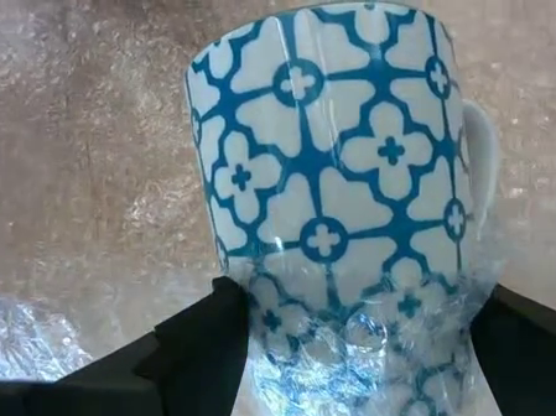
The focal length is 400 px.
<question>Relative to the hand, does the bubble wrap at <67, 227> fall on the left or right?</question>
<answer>left</answer>
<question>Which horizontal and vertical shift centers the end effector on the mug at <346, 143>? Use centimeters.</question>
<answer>left by 0.5; up by 4.2</answer>
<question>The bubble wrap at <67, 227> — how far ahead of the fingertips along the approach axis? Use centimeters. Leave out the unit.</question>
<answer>5.0</answer>
